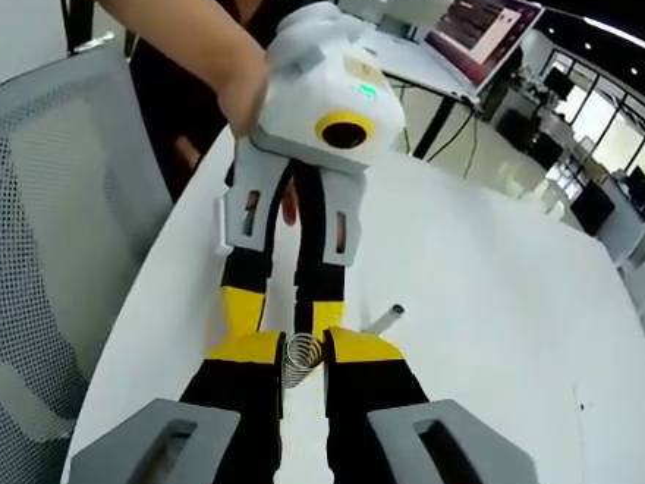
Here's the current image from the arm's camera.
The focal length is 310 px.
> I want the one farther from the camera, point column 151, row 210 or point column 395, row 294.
point column 395, row 294
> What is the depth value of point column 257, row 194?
17.0 centimetres
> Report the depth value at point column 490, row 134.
382.8 centimetres
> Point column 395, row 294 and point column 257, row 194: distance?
21.4 centimetres
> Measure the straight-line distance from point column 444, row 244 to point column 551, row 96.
490.7 centimetres
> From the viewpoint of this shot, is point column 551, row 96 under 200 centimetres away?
no
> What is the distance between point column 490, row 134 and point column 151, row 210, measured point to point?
464.7 centimetres
